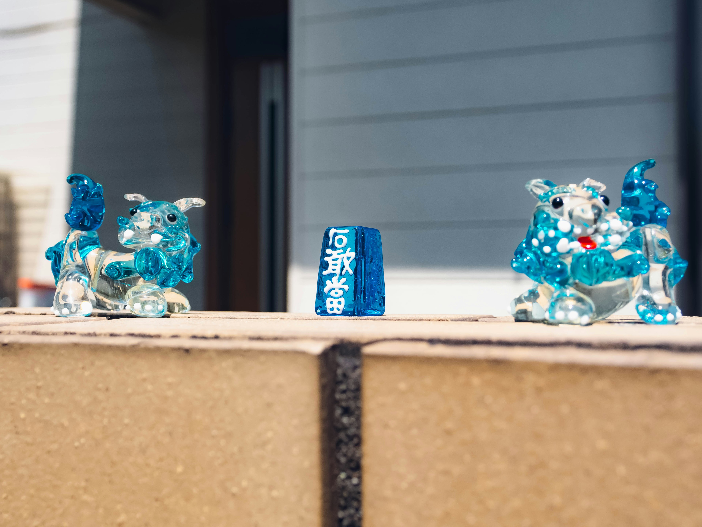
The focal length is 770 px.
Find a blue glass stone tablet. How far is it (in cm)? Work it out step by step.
Location: (351, 273)
Opposite edges: (348, 315), (353, 227)
Size in pixels = sqrt((353 - 348)**2 + (315 - 227)**2) = 88 px
Physical size ~ 2.6 cm
Depth = focal length * physical size / size in pixels = 770 * 2.6 / 88 = 22.8 cm
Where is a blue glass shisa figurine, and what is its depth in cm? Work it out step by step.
Location: (598, 254)
Opposite edges: (512, 266), (671, 242)
Size in pixels = sqrt((671 - 512)**2 + (266 - 242)**2) = 161 px
Physical size ~ 4.0 cm
Depth = focal length * physical size / size in pixels = 770 * 4.0 / 161 = 19.1 cm
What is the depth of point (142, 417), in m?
0.169
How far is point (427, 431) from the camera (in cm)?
15.5
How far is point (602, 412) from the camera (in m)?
0.148
